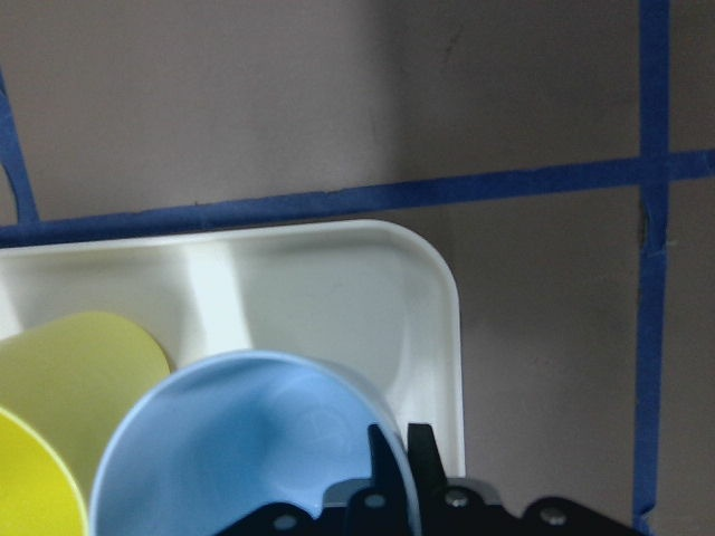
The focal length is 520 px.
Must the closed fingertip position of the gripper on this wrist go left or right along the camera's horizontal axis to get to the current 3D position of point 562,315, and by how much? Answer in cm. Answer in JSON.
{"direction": "right", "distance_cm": 6.9}

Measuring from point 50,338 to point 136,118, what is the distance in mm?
85

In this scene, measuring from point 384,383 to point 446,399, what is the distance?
1.03 inches

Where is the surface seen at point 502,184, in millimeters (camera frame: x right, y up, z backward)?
(53, 32, -195)

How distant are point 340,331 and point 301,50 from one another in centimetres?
10.7

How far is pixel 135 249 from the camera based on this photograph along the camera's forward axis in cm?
20.4

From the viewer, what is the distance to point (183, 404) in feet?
0.536

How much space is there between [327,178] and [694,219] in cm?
14.0

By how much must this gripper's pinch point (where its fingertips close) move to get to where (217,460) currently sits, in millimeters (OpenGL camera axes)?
(-63, -10, -23)

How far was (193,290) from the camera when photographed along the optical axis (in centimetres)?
20.8

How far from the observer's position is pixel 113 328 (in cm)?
19.9

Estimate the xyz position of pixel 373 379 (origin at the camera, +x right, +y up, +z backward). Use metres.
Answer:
(0.005, -0.045, -0.213)

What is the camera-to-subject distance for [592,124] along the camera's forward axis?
0.188 meters

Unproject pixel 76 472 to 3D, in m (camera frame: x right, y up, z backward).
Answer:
(-0.075, -0.054, -0.137)

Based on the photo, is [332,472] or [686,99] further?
[332,472]

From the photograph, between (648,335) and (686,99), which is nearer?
(686,99)

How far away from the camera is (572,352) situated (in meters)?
0.212

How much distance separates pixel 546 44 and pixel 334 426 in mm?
165

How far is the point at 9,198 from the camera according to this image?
0.205 m

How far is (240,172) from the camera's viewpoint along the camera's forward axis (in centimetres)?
19.9

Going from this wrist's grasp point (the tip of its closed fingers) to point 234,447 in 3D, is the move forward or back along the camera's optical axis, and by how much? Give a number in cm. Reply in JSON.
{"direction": "forward", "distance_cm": 3.1}

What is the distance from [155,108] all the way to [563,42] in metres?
0.150

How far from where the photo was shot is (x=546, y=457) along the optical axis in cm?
22.5

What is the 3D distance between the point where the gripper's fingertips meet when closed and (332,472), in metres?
0.062
